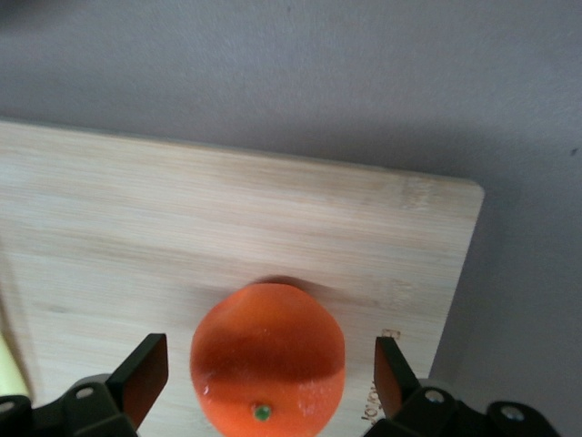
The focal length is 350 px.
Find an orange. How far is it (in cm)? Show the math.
Location: (267, 357)
Endpoints: (190, 360), (344, 360)
Size in the image = 344 - 190 = 154 px
True size ~ 6.9 cm
Distance from the camera = focal length * true size / size in the image = 350 * 6.9 / 154 = 15.7 cm
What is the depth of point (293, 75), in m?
0.169
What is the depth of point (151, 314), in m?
0.207
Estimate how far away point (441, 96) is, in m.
0.166
